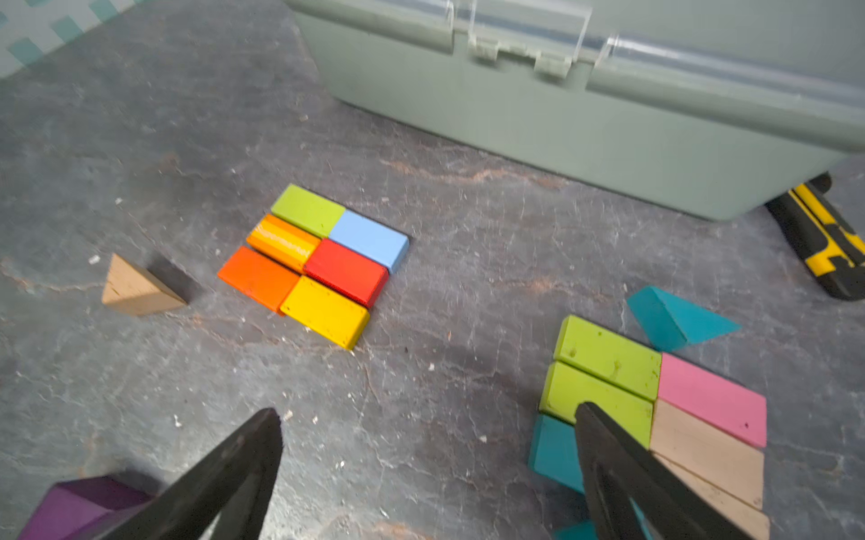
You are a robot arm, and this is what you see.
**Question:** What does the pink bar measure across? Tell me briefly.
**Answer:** 29 millimetres or so.

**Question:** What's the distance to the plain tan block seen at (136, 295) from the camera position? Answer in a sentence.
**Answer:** Its depth is about 216 millimetres.

